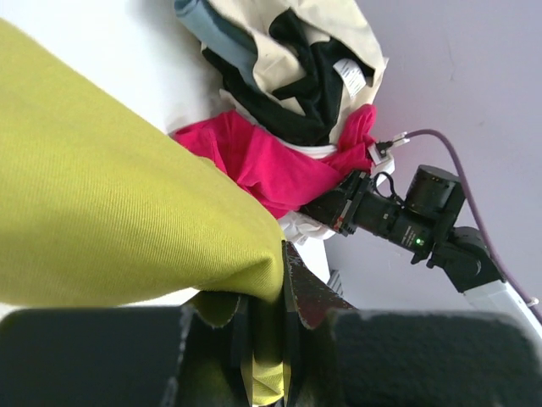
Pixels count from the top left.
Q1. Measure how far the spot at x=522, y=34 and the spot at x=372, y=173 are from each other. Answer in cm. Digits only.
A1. 33.3

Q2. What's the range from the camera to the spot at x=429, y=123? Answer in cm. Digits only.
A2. 64.4

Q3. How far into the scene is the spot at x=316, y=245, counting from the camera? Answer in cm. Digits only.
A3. 77.3

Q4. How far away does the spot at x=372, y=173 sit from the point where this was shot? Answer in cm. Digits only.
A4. 50.8

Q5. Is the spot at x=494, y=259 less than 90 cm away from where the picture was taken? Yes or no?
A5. yes

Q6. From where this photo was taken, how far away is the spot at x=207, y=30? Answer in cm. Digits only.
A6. 37.6

